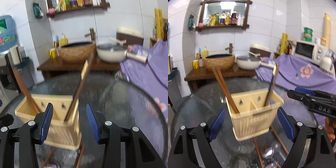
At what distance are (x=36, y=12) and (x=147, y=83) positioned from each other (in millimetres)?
1214

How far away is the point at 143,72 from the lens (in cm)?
61.1

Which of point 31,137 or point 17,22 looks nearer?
point 31,137

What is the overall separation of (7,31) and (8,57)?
11.02 inches

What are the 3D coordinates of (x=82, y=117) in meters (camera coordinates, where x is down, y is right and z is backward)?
(0.127, -0.003, -0.353)

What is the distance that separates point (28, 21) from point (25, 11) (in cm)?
12.6

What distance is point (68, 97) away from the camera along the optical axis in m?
0.462

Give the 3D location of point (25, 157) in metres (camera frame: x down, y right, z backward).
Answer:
(0.046, -0.033, -0.037)

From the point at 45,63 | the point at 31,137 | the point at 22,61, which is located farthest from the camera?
the point at 45,63

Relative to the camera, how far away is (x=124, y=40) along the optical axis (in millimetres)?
784

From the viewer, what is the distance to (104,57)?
745mm

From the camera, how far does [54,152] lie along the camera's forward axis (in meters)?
0.229

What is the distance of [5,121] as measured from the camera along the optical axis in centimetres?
9.1

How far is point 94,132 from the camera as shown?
7.8 cm

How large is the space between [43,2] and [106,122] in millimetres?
1380

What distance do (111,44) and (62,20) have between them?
2.312 ft

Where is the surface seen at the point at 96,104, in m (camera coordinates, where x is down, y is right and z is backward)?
(0.087, 0.054, -0.406)

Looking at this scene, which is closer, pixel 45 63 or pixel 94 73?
pixel 94 73

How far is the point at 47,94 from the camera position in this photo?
1.621ft

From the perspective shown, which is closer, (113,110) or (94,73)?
(113,110)

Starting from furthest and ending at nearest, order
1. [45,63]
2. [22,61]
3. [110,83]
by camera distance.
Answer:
[45,63], [22,61], [110,83]

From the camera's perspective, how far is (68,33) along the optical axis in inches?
42.33

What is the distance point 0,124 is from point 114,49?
773mm
